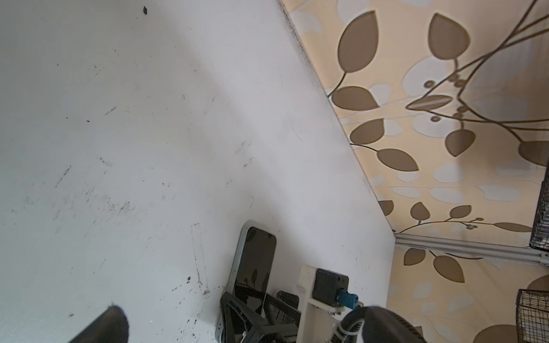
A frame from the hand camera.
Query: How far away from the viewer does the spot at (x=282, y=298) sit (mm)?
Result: Maybe 391 mm.
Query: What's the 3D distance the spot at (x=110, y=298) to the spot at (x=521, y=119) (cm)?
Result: Looks like 71.4 cm.
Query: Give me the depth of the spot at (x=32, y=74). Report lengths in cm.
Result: It's roughly 17.1 cm from the lens.
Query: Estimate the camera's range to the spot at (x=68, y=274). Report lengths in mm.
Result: 181 mm from the camera.
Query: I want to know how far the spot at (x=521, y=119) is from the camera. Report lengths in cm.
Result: 51.6 cm from the camera.
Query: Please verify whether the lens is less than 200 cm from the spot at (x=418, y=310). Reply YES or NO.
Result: YES.
